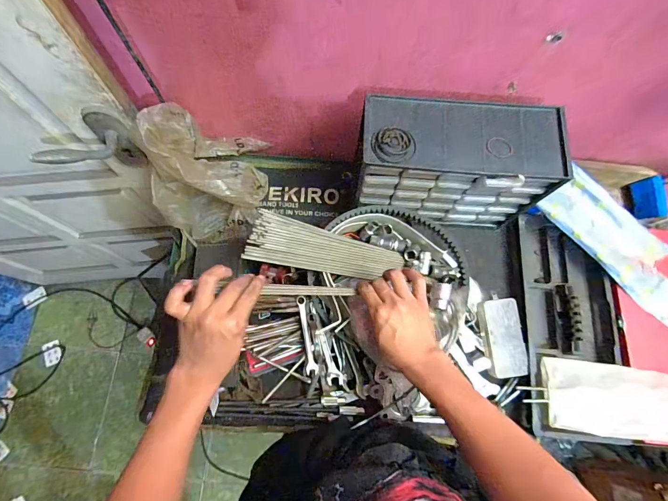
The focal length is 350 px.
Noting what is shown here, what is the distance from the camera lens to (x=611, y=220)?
64.1 centimetres

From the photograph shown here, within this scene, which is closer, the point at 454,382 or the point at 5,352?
the point at 454,382

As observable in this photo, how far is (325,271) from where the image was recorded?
560 millimetres

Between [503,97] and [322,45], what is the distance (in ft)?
0.975

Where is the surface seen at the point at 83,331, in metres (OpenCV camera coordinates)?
(-0.951, 0.308, 1.282)

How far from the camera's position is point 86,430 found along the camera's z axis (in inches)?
47.92

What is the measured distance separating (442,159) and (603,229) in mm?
361

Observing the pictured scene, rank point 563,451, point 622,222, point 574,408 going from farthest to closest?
1. point 563,451
2. point 622,222
3. point 574,408

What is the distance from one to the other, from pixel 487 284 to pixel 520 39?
1.297ft

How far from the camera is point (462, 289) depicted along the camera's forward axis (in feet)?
1.922

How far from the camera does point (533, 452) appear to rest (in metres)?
0.353

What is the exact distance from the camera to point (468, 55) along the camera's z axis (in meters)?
0.499

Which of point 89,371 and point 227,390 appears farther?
point 89,371

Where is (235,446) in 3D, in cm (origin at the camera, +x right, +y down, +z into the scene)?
(-35.8, 70.5, 123.8)

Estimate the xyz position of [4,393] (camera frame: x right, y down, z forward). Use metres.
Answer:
(-1.176, 0.510, 1.194)

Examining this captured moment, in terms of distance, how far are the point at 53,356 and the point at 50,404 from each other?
17.0 cm

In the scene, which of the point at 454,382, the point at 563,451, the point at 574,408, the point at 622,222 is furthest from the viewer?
the point at 563,451

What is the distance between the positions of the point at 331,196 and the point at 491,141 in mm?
302

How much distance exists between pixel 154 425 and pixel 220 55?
1.650 feet

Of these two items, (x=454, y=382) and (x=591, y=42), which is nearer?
(x=454, y=382)

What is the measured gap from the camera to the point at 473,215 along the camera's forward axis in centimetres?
65.9

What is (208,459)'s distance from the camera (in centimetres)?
119.4

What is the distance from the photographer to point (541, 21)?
1.465 feet
